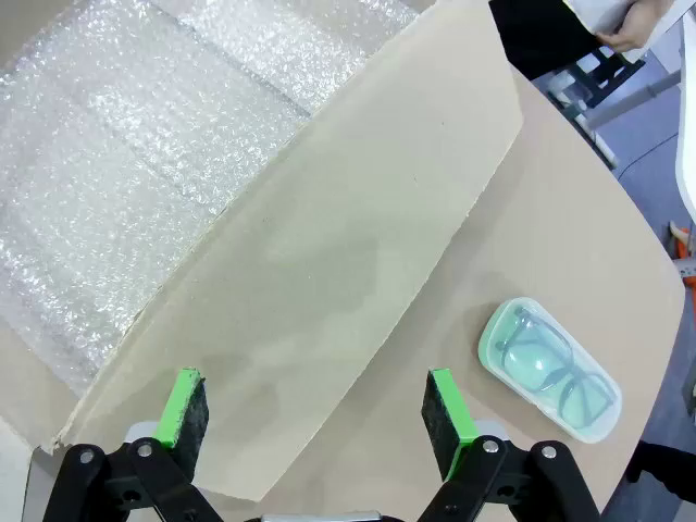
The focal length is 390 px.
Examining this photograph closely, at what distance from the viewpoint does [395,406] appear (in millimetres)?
254

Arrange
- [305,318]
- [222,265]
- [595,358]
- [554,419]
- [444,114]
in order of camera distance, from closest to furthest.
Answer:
[222,265] → [305,318] → [444,114] → [554,419] → [595,358]

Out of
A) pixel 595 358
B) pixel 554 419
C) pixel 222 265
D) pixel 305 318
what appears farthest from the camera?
pixel 595 358

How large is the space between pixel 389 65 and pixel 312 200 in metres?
0.078

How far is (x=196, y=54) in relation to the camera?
239mm

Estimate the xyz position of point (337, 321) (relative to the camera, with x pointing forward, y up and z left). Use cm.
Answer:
(20.4, -2.7, 0.6)

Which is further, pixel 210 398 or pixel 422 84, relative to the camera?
pixel 422 84

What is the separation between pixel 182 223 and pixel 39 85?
168 mm

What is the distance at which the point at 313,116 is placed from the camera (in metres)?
0.161

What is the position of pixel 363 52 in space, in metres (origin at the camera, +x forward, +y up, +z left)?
(0.268, 0.162, -0.012)

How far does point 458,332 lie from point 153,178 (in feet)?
0.753

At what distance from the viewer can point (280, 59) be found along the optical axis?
252mm

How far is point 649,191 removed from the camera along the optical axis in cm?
153.8

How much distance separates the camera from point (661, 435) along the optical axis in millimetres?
1329

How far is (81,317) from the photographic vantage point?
0.658 ft

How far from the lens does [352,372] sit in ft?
0.739

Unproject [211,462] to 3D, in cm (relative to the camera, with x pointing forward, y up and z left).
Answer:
(17.5, -9.8, 6.9)

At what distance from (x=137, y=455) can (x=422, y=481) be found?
22.8cm

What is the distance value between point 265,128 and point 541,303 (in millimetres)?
247

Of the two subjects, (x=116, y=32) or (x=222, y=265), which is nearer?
(x=222, y=265)

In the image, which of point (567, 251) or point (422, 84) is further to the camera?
point (567, 251)

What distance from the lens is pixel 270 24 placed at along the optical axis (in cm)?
25.3

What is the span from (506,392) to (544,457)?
0.693 feet
